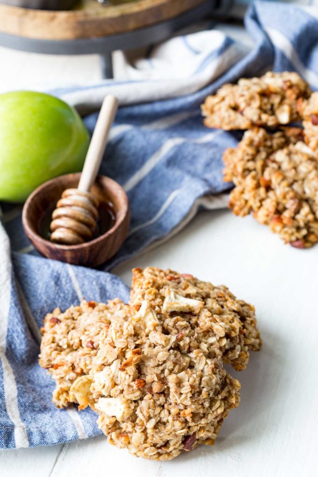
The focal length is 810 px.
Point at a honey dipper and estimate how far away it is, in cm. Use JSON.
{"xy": [81, 198], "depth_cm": 57.7}
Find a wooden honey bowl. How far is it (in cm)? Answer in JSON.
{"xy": [90, 247], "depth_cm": 55.7}
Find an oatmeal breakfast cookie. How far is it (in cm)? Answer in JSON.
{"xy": [155, 386], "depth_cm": 46.2}
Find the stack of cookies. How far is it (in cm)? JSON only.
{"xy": [154, 361], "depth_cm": 46.8}
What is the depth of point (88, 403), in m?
0.483
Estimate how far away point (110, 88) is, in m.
0.671
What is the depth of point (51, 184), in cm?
59.8
